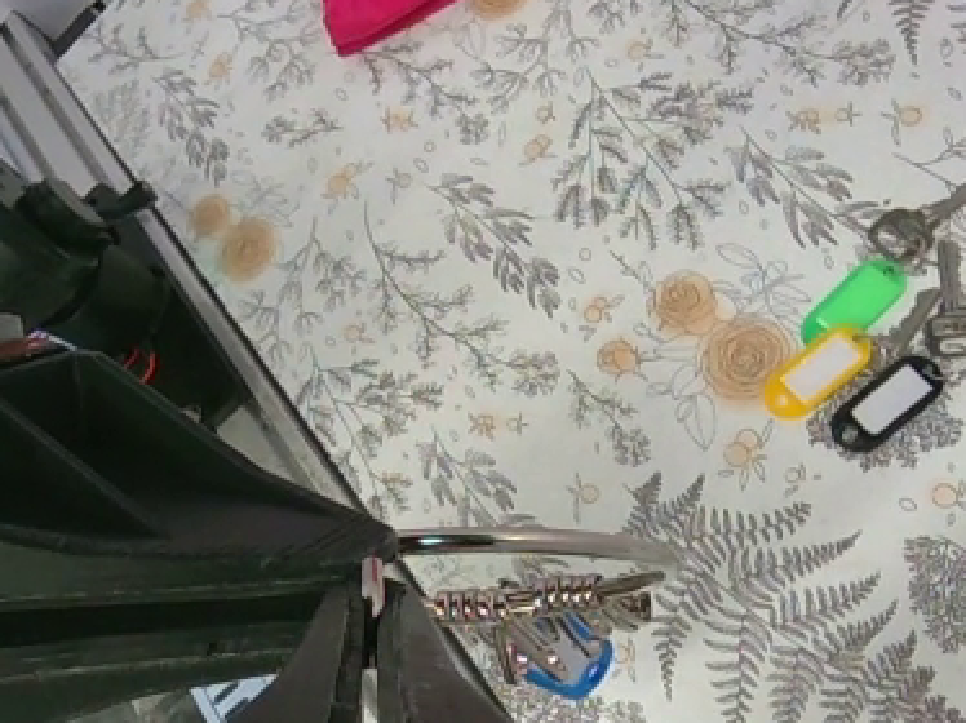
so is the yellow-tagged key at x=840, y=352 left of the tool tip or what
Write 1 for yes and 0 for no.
0

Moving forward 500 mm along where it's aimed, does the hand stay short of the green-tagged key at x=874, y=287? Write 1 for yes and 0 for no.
0

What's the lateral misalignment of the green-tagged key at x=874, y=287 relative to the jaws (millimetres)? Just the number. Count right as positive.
208

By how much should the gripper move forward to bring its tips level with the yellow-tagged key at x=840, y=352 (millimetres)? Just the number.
231

